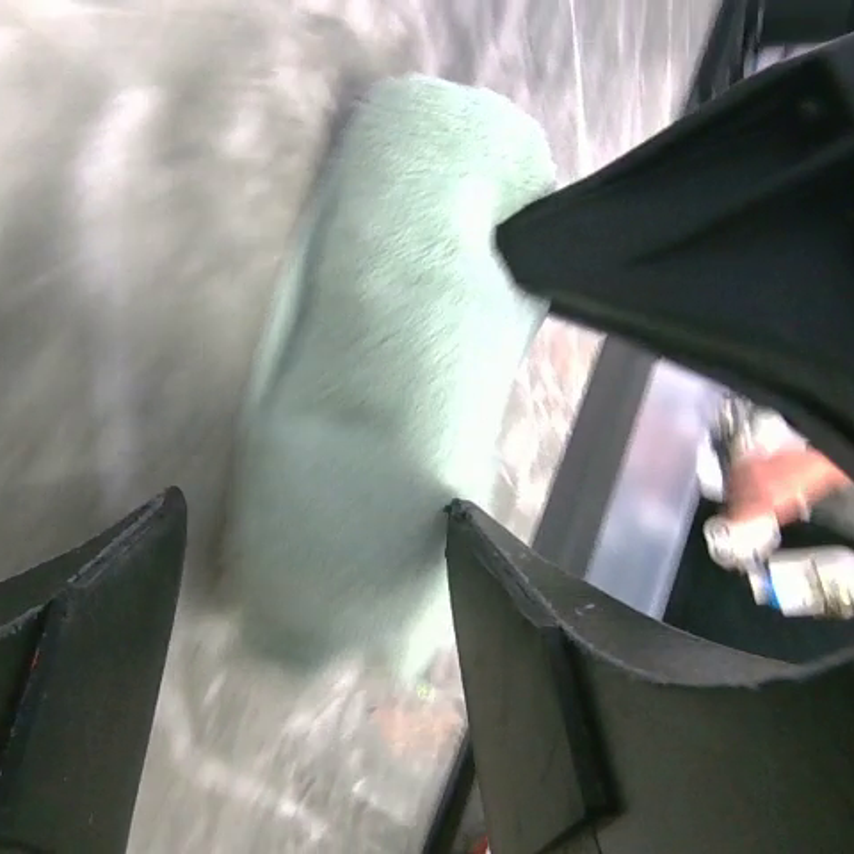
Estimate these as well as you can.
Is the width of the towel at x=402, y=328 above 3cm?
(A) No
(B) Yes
B
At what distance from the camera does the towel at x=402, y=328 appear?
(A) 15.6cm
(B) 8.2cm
A
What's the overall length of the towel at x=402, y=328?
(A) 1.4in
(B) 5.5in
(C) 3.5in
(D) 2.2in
B
